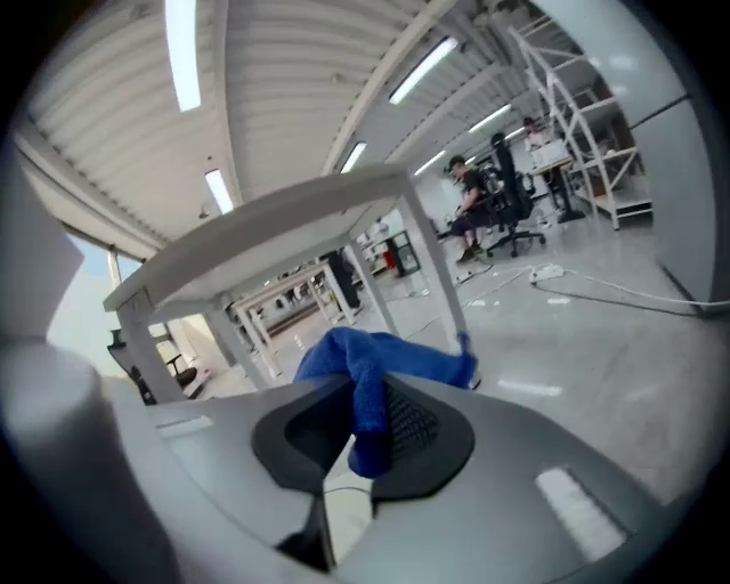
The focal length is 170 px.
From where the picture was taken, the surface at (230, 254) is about twenty-seven centimetres away.
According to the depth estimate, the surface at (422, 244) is forty-three centimetres from the camera.
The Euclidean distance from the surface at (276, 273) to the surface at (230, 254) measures fifty-two centimetres.
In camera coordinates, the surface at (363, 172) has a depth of thirty-four centimetres.
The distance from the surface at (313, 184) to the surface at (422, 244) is twenty-nine centimetres.
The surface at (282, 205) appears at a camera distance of twenty-nine centimetres.
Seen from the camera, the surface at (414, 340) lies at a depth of one hundred one centimetres.
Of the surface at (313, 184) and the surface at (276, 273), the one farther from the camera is the surface at (276, 273).
